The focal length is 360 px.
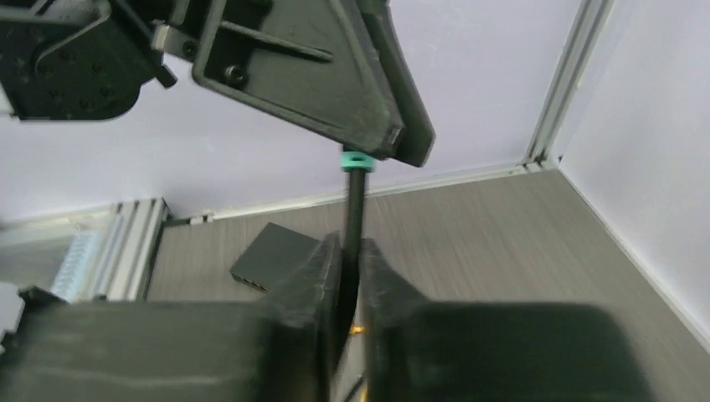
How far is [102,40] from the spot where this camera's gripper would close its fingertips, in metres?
0.166

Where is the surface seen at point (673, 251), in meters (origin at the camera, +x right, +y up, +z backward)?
(0.423, -0.066, -0.478)

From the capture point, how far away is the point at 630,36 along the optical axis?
493 millimetres

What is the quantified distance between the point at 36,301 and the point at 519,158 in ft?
2.548

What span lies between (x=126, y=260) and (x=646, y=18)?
2.687 feet

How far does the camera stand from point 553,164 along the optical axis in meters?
0.689

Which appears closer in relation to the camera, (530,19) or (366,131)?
(366,131)

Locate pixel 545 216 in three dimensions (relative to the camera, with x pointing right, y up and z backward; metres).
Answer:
(0.307, -0.023, -0.587)

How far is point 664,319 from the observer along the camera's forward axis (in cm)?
45.9

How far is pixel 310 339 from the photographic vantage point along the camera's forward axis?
4.5cm

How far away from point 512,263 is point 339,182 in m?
0.342

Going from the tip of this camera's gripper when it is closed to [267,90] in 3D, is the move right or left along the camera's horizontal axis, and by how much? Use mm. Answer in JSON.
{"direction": "left", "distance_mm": 28}

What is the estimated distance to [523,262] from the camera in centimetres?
52.9

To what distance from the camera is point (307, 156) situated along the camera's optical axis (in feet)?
2.142

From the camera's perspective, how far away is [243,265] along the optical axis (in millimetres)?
521

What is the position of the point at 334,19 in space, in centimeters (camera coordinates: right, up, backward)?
(-0.7, 5.6, -11.0)

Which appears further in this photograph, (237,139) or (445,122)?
(445,122)

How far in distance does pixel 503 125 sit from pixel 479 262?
285 mm

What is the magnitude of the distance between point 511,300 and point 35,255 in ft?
2.429

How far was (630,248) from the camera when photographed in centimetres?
53.6

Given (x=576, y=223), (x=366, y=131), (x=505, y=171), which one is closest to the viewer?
(x=366, y=131)

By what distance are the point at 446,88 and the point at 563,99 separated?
0.213m

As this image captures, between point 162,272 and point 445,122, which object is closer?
point 162,272

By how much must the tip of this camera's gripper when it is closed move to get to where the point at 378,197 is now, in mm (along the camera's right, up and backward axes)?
(40, 26, -487)

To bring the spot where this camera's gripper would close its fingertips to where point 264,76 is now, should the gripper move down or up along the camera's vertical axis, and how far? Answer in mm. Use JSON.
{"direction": "up", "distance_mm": 61}

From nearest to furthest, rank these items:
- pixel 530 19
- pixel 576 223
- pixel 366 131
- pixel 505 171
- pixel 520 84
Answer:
1. pixel 366 131
2. pixel 530 19
3. pixel 576 223
4. pixel 520 84
5. pixel 505 171

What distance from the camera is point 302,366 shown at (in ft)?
0.167
